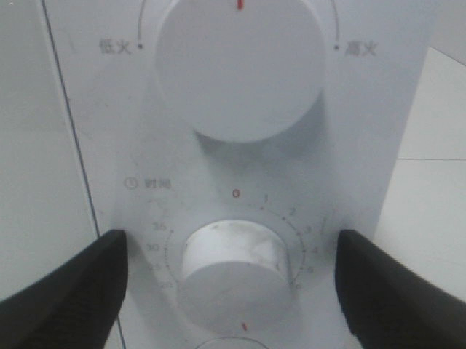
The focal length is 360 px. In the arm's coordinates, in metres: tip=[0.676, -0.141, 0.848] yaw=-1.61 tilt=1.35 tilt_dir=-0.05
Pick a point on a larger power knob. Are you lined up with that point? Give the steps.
Larger power knob: at (239, 69)
Going straight down, the gripper lands at: (233, 255)
Error right in the picture ≈ -0.002 m
Error up in the picture ≈ -0.008 m (as if seen from straight overhead; perspective puts the point's pixel above the landing spot)
Picture right, in the arm's axes = (cos(yaw), sin(yaw)) = (cos(-1.61), sin(-1.61)) = (-0.039, -0.999)
Picture up, in the arm's axes = (-sin(yaw), cos(yaw)) = (0.999, -0.039)
Move = error right × picture right + error up × picture up = -0.002 × (-0.039, -0.999) + (-0.008) × (0.999, -0.039) = (-0.008, 0.002) m
Goal = tip + move = (0.676, -0.141) + (-0.008, 0.002) = (0.668, -0.139) m
Distance to move = √((-0.008)² + 0.002²) = 0.008 m
Lined up (within 0.02 m)? 0.008 < 0.02, so yes
